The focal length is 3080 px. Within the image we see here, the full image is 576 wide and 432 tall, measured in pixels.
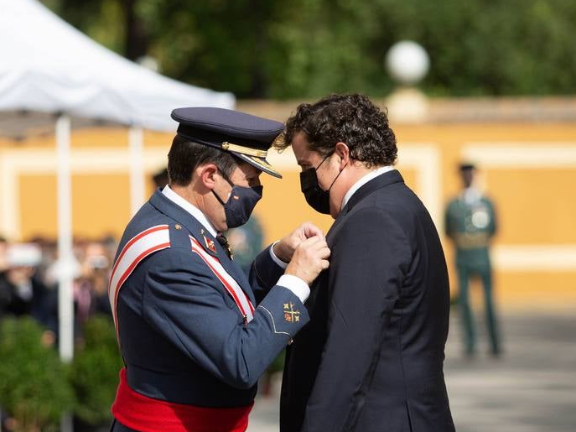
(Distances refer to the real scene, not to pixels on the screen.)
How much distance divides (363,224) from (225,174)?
1.32 ft

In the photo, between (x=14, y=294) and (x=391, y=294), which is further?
(x=14, y=294)

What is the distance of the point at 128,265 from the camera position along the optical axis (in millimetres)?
8296

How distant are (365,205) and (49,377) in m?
11.3

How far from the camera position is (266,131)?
8.36 metres

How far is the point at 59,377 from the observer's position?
65.4 ft

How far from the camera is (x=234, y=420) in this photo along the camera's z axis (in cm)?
833

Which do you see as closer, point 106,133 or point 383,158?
point 383,158

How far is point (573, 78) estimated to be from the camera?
76.0m

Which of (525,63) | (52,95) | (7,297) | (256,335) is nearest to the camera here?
(256,335)

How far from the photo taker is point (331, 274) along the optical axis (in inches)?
332

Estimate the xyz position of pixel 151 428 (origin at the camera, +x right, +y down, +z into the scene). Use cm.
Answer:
(-36, 56, 819)

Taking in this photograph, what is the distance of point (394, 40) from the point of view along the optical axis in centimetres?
7380

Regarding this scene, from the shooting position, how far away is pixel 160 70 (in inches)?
2686

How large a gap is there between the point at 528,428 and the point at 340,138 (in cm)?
1605

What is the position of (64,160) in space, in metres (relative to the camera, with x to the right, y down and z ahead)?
(-1.77, -0.44, 24.50)

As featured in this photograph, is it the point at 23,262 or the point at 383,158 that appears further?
the point at 23,262

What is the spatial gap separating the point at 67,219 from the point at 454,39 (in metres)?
48.4

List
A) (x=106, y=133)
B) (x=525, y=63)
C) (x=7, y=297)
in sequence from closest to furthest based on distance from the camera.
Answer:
1. (x=7, y=297)
2. (x=106, y=133)
3. (x=525, y=63)

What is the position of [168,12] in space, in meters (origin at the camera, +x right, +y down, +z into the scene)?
(-2.34, -4.00, 60.46)

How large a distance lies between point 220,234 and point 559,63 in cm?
6708

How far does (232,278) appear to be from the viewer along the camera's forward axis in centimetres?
836

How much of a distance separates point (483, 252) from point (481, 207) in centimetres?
59
